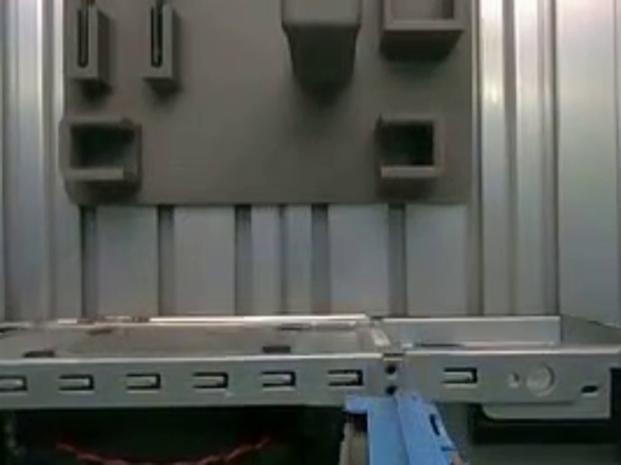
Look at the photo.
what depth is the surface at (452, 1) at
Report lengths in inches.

17.3

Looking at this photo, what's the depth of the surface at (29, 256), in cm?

48.0

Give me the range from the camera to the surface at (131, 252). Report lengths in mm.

478

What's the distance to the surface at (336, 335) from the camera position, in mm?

380

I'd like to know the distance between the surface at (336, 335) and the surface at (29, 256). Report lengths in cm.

18.7

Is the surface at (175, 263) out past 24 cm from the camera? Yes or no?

Yes

